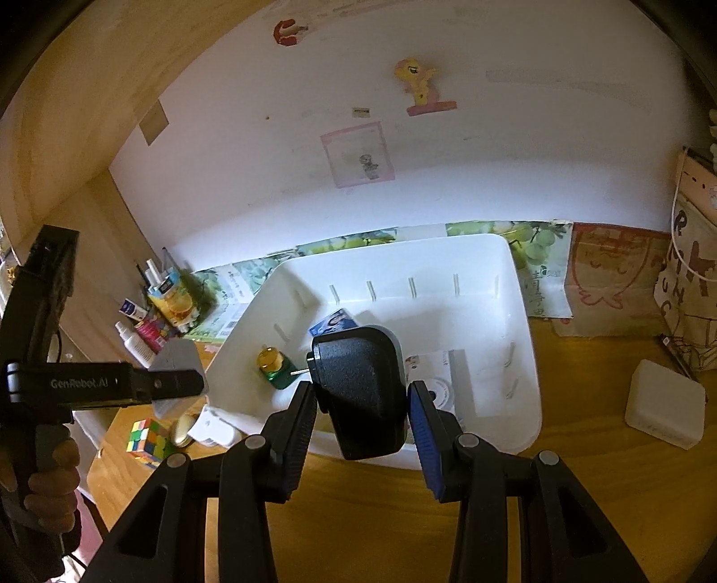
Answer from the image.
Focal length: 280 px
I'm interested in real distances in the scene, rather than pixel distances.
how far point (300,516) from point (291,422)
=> 197 mm.
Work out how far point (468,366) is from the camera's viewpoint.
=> 274 mm.
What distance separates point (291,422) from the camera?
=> 88 mm.
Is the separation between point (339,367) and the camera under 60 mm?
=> No.
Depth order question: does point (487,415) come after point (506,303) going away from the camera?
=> No.
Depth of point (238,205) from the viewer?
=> 364 mm.
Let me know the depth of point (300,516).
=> 208 mm.
